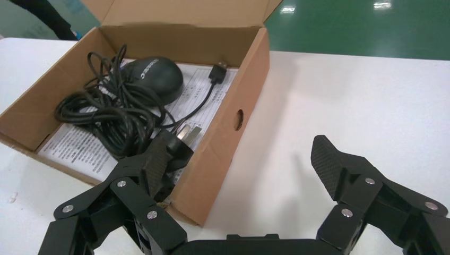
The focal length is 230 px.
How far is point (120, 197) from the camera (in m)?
0.089
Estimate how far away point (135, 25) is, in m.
0.267
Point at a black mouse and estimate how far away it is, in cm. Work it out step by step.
Location: (154, 71)
Edge pixels: (134, 61), (181, 91)
Apparent size = √((181 - 134)² + (91 - 61)²) = 56 px
Actual size ≈ 6.0 cm
Distance = focal length × actual size / apparent size = 230 × 6.0 / 56 = 24.6 cm
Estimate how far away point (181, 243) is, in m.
0.069
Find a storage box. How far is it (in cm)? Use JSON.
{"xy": [202, 32], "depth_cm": 23.7}
